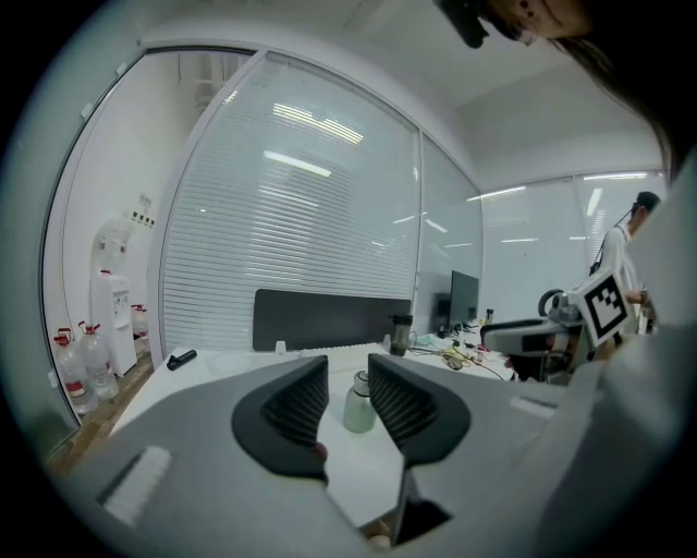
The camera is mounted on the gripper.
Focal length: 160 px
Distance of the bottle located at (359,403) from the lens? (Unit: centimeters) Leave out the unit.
27.3
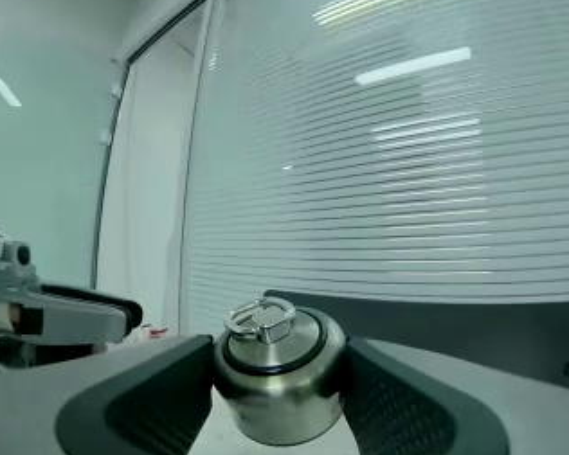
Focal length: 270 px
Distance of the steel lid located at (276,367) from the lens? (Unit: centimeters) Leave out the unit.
8.1
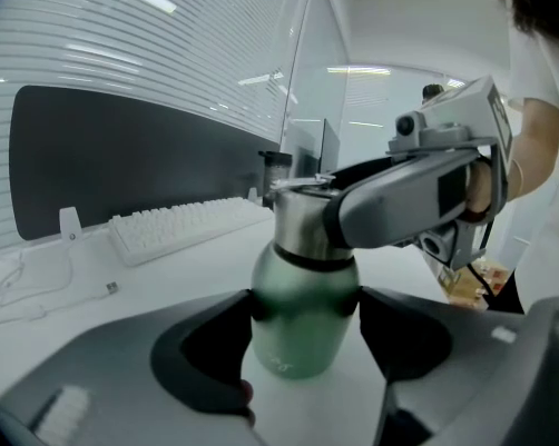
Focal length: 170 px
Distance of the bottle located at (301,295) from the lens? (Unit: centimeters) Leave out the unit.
9.3
